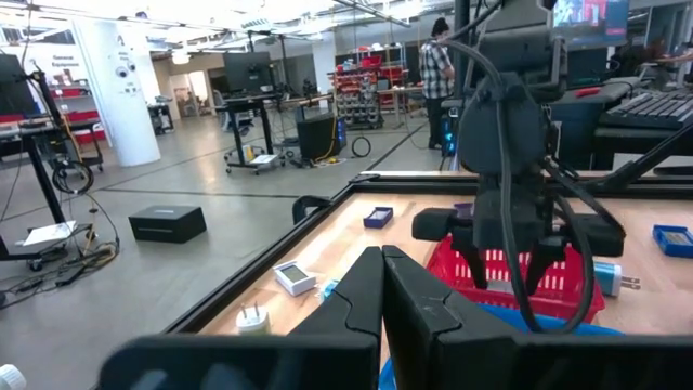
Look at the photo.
Prompt: Does the spot at (x=207, y=265) lie beyond 370 centimeters of the camera? Yes or no?
Response: No

Prompt: Does the spot at (x=410, y=272) lie beyond 20 centimeters of the camera? Yes or no?
Response: No

Prompt: Does the spot at (x=674, y=187) lie beyond 20 centimeters of the camera? Yes or no?
Response: Yes

Prompt: Does the spot at (x=232, y=23) lie beyond 200 centimeters of the camera? Yes or no?
Response: Yes

Prompt: Does the spot at (x=96, y=22) lie beyond 300 centimeters of the camera? Yes or no?
Response: Yes

Prompt: Does the spot at (x=65, y=358) lie beyond 340 centimeters of the camera? Yes or no?
Response: No

